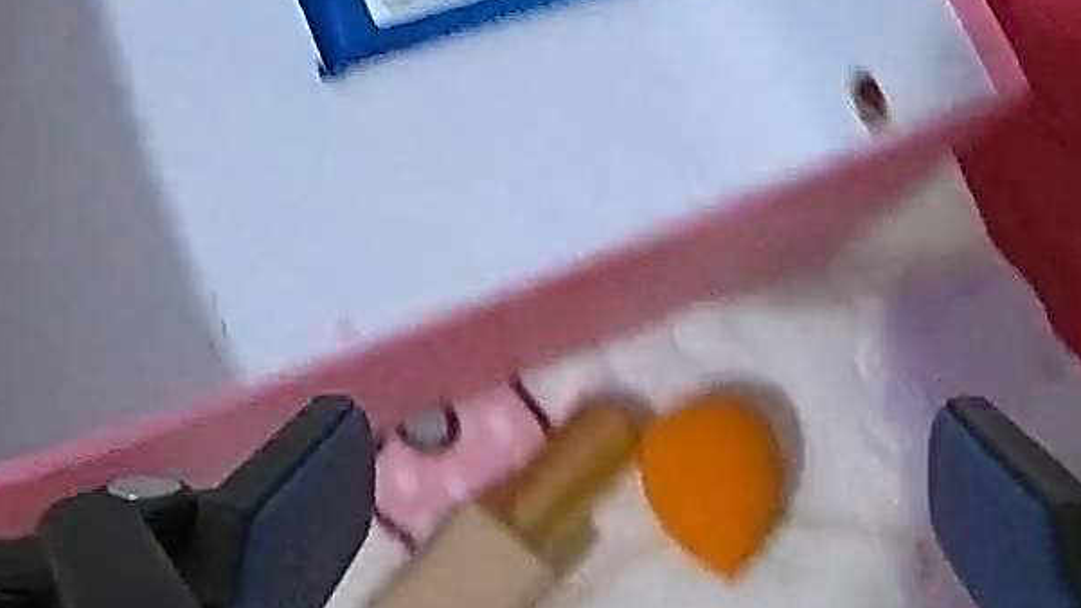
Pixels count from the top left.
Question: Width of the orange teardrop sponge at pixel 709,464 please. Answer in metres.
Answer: 0.039 metres

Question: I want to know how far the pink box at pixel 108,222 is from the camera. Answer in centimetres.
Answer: 36.0 centimetres

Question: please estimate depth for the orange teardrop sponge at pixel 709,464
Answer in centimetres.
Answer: 35.4 centimetres

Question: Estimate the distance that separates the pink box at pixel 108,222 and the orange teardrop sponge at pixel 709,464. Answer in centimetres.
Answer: 18.2 centimetres

